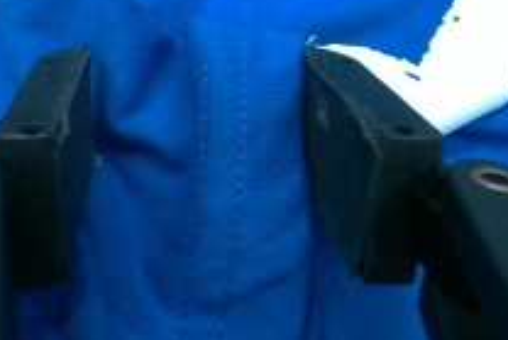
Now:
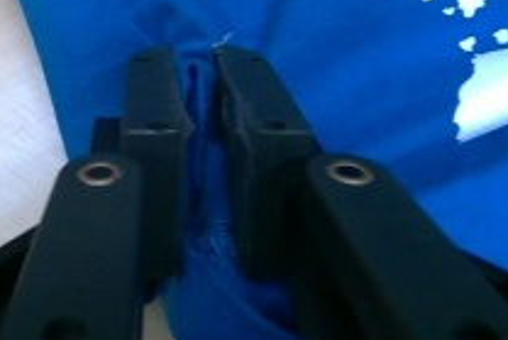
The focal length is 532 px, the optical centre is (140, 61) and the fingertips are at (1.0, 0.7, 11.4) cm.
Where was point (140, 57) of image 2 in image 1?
[48, 59]
